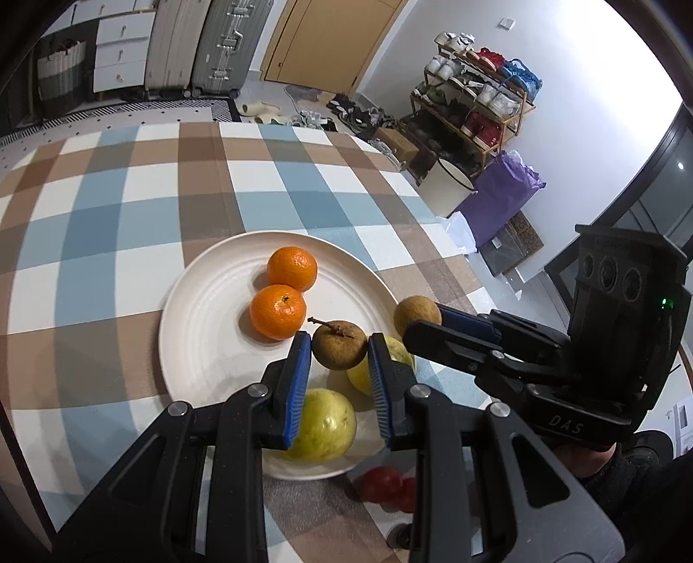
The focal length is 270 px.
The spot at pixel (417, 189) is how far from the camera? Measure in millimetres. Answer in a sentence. The spot at pixel (417, 189) is at a depth of 1305 mm.
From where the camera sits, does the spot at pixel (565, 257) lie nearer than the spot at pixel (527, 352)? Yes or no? No.
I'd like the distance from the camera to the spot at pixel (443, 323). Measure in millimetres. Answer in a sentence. The range from the camera to the spot at pixel (443, 323) is 150 mm.
